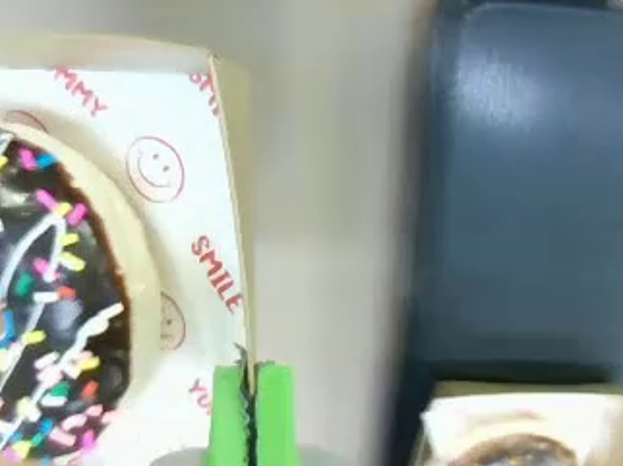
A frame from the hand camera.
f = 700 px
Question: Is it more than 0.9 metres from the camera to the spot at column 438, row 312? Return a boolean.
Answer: false

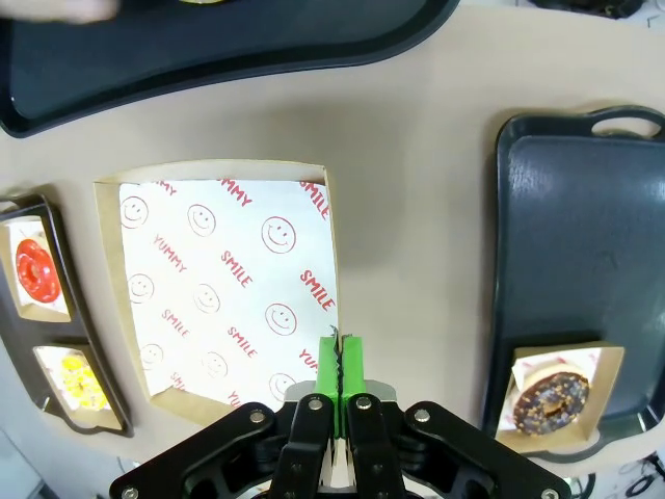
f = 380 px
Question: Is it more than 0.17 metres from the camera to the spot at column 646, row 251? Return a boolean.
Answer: true

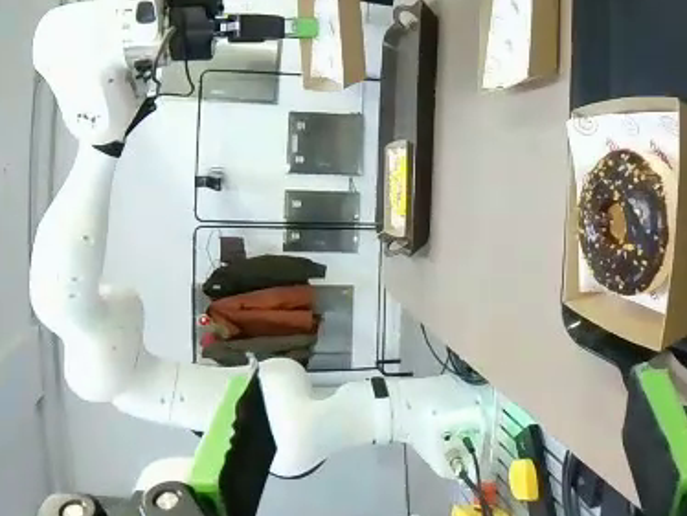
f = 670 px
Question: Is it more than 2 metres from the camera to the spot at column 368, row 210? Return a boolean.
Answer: true

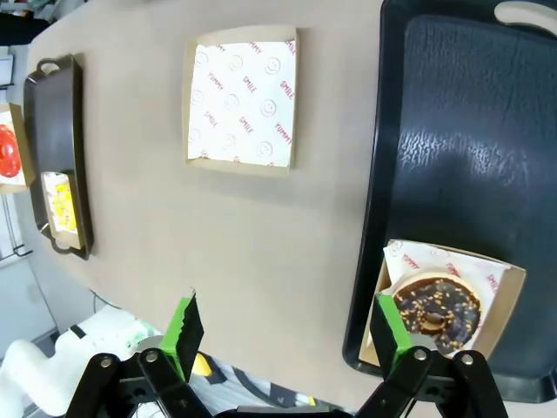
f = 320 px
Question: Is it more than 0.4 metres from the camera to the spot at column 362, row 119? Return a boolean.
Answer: false

